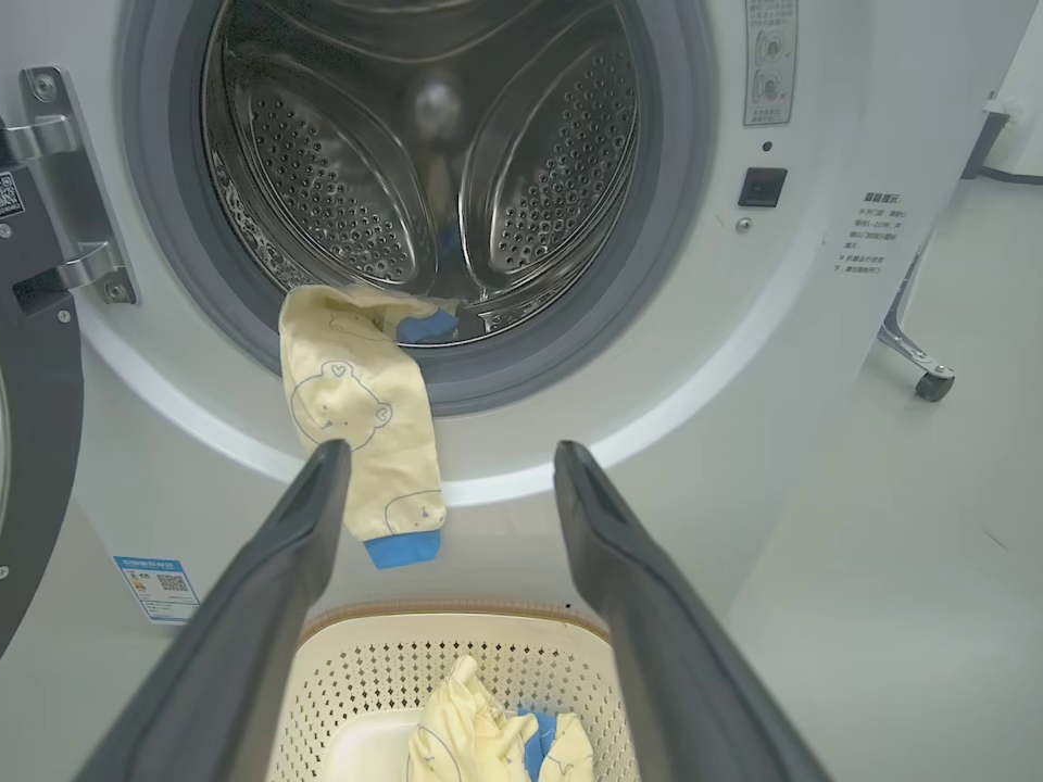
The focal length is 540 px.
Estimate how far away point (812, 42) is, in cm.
25.5
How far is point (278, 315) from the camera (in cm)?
37.7
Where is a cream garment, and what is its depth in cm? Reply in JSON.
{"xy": [352, 378], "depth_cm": 37.6}
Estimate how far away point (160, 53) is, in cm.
26.9
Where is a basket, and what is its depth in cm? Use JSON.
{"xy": [372, 660], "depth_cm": 46.2}
